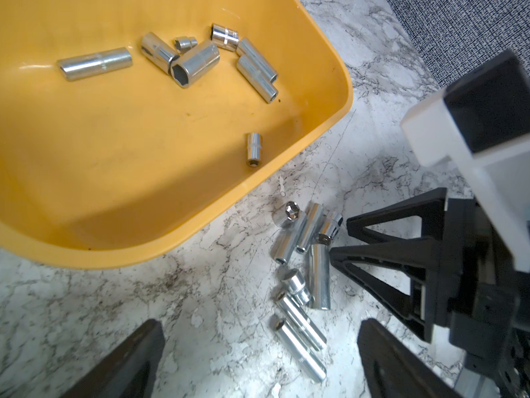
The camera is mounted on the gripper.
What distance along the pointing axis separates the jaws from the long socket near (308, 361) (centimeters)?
2.6 cm
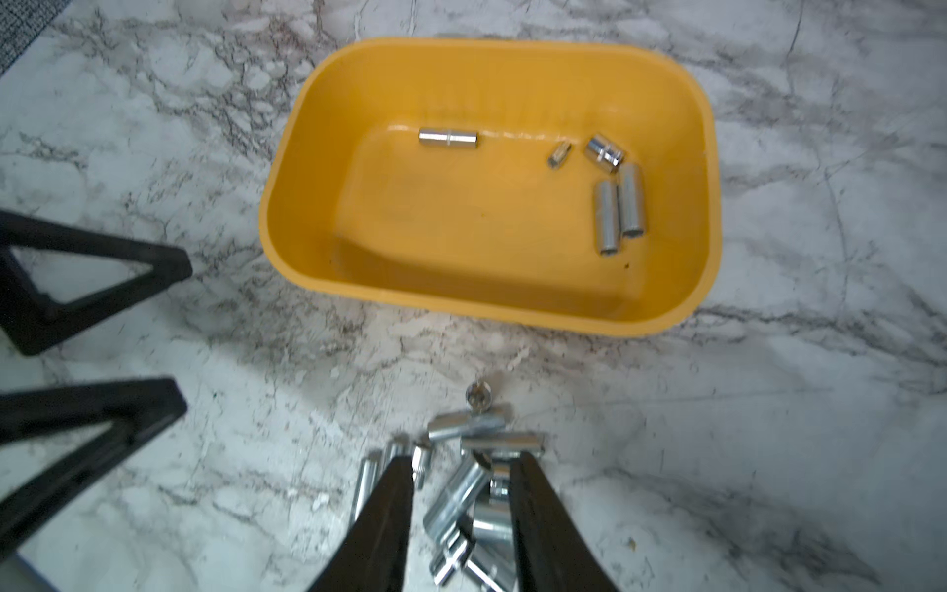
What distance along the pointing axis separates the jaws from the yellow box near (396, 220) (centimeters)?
18.7 cm
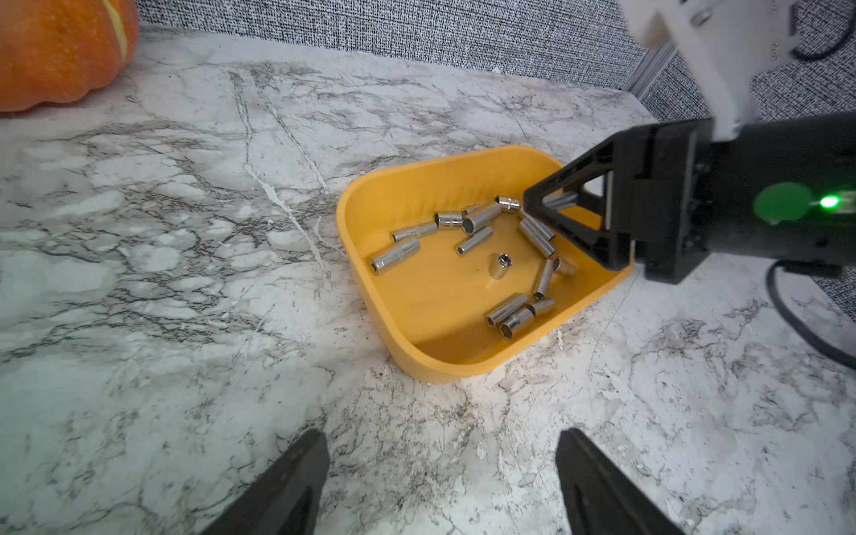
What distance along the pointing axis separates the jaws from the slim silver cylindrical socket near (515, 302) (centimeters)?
16.4 cm
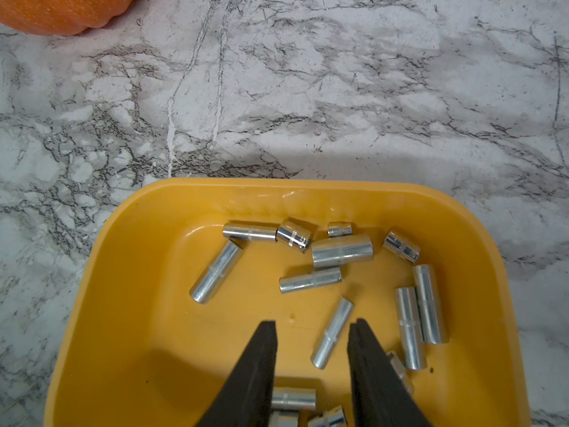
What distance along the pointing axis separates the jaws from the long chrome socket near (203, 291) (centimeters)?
8.2 cm
